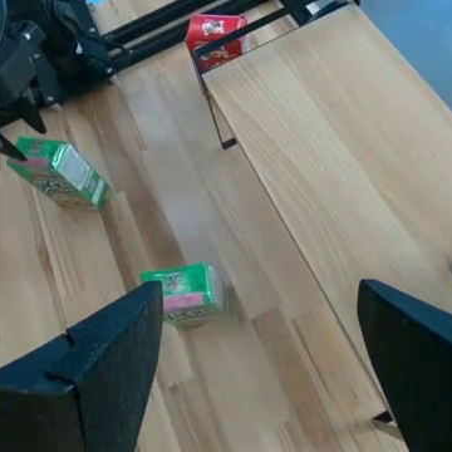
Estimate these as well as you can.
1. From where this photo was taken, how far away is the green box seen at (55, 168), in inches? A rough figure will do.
The camera is 19 in from the green box seen at (55, 168).
